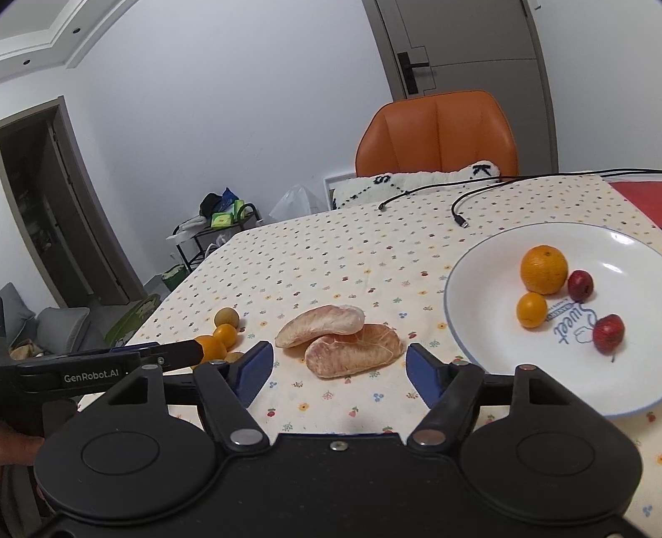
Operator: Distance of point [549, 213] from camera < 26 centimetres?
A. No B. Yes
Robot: A.
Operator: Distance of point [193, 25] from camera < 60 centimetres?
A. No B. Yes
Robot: A.
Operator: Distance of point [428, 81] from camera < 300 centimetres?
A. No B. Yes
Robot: B.
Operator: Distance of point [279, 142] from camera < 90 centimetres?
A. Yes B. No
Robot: B.
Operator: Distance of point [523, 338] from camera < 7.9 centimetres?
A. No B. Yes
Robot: A.
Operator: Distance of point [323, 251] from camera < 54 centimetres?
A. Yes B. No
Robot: A.
